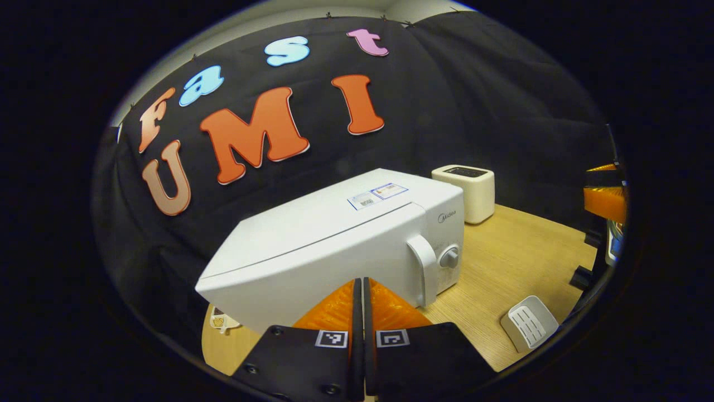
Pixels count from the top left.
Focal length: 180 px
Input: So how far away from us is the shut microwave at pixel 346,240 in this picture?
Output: 6.6 in
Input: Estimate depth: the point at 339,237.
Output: 7.0 in
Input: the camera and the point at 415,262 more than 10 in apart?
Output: no
